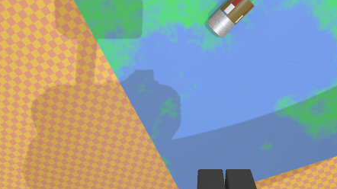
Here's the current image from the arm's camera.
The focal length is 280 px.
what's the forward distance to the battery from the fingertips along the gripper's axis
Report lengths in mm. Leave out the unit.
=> 250
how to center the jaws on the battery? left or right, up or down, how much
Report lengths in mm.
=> right 33, then up 4
